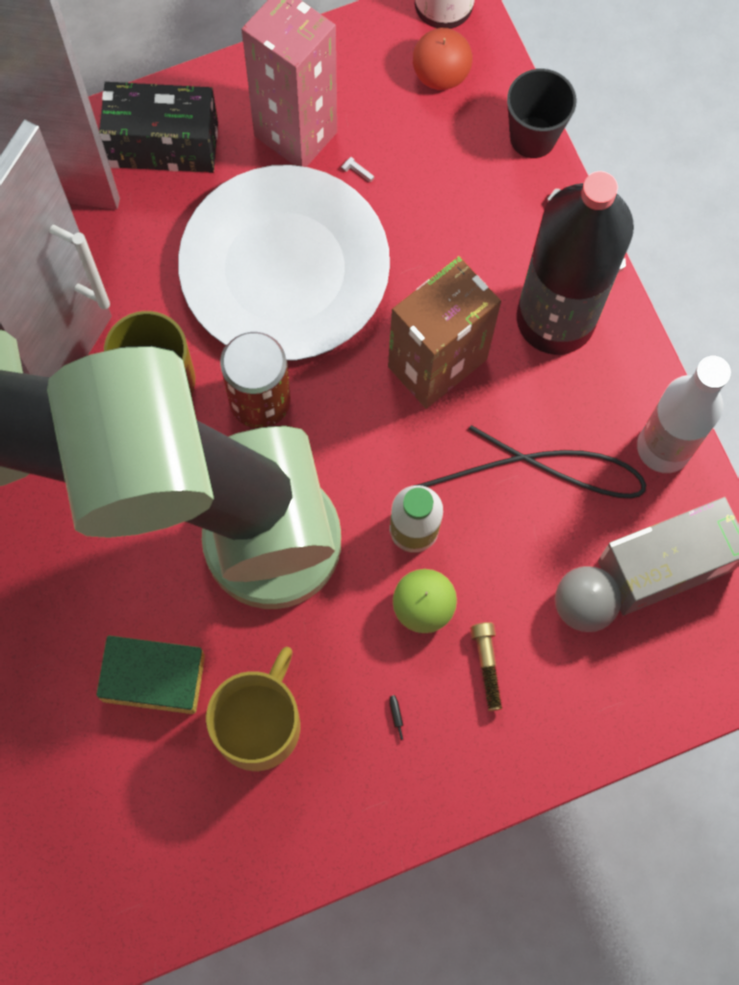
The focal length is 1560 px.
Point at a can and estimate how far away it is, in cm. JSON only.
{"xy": [256, 379], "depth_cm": 155.4}
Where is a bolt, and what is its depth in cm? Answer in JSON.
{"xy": [488, 663], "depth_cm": 158.3}
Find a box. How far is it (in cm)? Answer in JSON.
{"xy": [292, 78], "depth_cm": 156.6}
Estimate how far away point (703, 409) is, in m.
1.497
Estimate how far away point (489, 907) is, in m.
2.158
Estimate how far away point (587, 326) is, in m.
1.632
